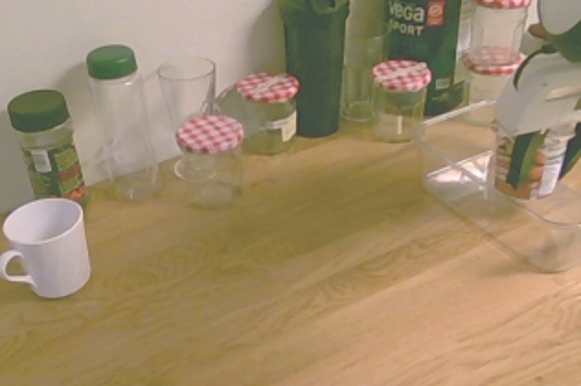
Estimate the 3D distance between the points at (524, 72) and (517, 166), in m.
0.146
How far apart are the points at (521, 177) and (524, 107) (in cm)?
12.4
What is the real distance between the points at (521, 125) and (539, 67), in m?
0.063
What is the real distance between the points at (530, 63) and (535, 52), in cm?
1.1
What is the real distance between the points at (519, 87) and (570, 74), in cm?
5.0
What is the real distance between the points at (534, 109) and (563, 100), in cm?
3.5
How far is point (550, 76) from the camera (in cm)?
68.9
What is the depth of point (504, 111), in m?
0.723
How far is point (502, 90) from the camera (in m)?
0.722
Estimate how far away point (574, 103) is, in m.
0.736
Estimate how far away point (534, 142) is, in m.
0.770
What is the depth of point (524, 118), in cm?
72.1
